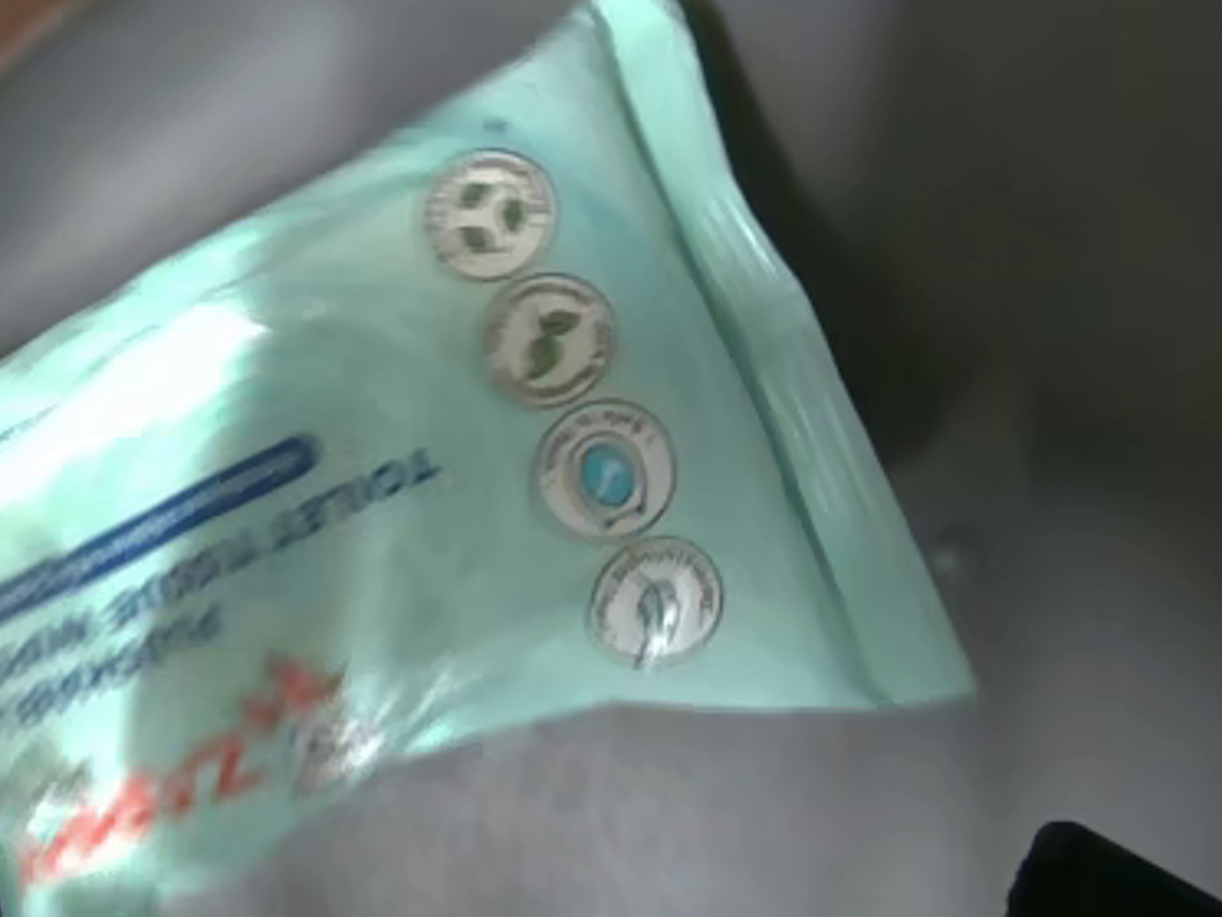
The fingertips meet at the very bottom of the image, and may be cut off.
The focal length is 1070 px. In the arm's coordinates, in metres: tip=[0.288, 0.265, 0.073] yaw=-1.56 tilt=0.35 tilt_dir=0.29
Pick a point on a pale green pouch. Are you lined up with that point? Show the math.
Pale green pouch: at (422, 484)
Spot straight below the gripper: (522, 702)
Error right in the picture ~ -0.010 m
Error up in the picture ~ 0.033 m
Picture right, in the arm's axes = (cos(yaw), sin(yaw)) = (cos(-1.56), sin(-1.56)) = (0.011, -1.000)
Picture up, in the arm's axes = (-sin(yaw), cos(yaw)) = (1.000, 0.011)
Move = error right * picture right + error up * picture up = -0.010 * (0.011, -1.000) + 0.033 * (1.000, 0.011) = (0.033, 0.010) m
New position = tip + move = (0.288, 0.265) + (0.033, 0.010) = (0.321, 0.275) m
Distance to move = sqrt(0.033**2 + 0.010**2) = 0.034 m
Lined up (within 0.02 m)? 0.034 >= 0.02, so no
